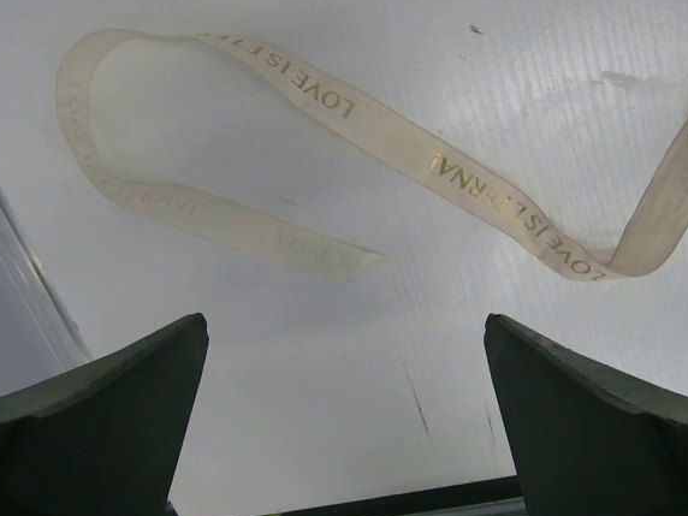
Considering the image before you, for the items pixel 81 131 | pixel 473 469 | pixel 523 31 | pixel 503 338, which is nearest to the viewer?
pixel 503 338

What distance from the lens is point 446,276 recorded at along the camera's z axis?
10.64 inches

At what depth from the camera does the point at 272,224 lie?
27.5 centimetres

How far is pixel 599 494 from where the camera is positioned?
8.0 cm

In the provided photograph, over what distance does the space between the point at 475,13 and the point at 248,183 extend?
14.6cm

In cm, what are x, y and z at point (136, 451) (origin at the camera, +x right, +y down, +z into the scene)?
(-4.5, 4.2, 10.1)

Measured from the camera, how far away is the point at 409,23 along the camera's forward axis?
0.765 ft

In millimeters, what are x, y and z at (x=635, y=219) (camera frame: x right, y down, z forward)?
(154, -20, 246)

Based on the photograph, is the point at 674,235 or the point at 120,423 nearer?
the point at 120,423

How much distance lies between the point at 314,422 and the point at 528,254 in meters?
0.18

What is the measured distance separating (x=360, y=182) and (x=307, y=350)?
0.11 metres

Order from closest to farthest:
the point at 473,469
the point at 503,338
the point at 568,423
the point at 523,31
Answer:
the point at 568,423
the point at 503,338
the point at 523,31
the point at 473,469

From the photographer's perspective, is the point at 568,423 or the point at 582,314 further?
the point at 582,314

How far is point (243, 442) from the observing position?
0.33 m

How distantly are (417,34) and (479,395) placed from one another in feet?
0.69

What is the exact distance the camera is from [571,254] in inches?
10.08

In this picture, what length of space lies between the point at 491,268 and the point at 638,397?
0.620ft

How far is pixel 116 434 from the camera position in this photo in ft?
0.30

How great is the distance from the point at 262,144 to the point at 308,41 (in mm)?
58

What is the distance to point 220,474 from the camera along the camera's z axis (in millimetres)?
343

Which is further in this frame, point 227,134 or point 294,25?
point 227,134

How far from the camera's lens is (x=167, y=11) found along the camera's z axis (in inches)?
9.74

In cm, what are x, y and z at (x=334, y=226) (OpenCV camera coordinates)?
(-0.5, -1.8, 27.0)
